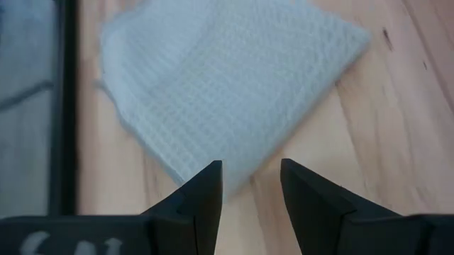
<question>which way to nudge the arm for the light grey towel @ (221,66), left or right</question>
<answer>left</answer>
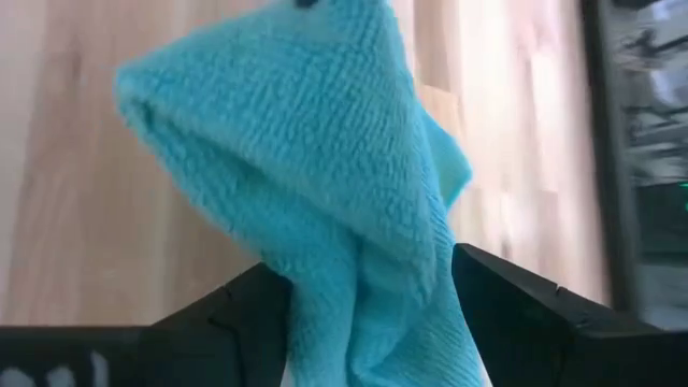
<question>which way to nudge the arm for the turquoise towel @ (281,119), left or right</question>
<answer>left</answer>
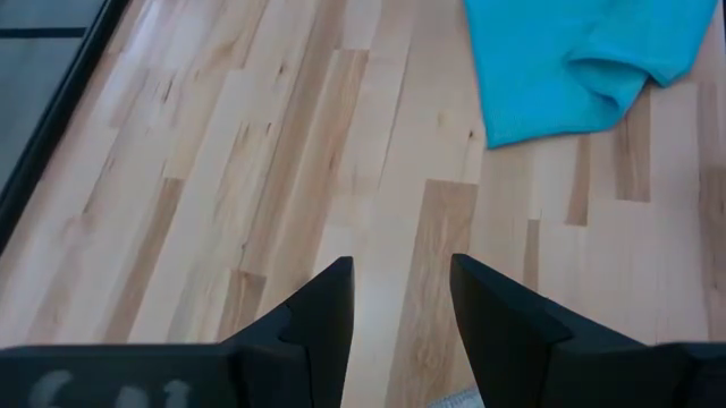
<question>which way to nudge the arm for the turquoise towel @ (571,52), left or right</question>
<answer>right</answer>
